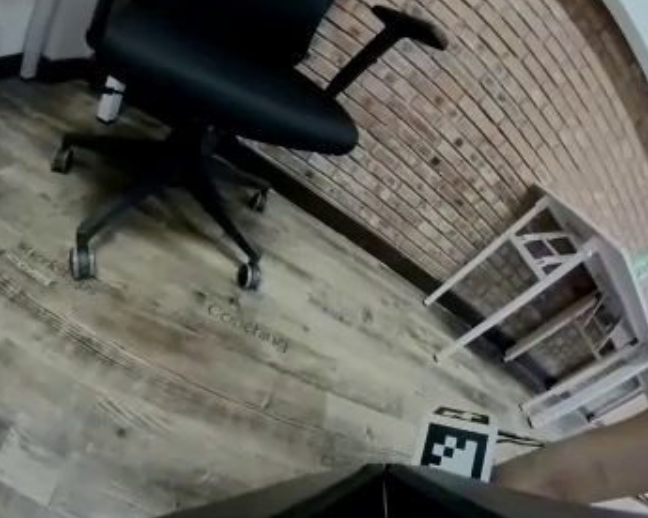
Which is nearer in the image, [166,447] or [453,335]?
[166,447]

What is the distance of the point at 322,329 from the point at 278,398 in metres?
0.26

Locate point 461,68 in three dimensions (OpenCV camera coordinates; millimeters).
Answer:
(440, -698, 880)

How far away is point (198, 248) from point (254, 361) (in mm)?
341

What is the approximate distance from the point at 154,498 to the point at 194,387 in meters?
0.20

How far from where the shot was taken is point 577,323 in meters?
1.08

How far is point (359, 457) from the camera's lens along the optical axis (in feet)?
1.74

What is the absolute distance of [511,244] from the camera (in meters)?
1.16

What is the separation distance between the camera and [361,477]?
7.8 cm

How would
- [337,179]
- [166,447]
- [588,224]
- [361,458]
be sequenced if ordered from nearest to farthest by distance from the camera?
[166,447], [361,458], [588,224], [337,179]

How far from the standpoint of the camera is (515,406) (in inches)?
42.44

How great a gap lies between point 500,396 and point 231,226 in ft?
4.32

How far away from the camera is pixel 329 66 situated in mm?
955

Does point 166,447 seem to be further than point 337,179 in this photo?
No

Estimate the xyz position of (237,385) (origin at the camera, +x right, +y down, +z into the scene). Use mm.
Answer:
(-180, 244, 530)

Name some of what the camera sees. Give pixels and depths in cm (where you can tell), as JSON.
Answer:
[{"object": "black office chair", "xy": [231, 47]}, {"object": "white rack", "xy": [551, 280], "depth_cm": 71.1}]

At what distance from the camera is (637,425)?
0.11 m

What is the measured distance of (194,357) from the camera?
20.79 inches
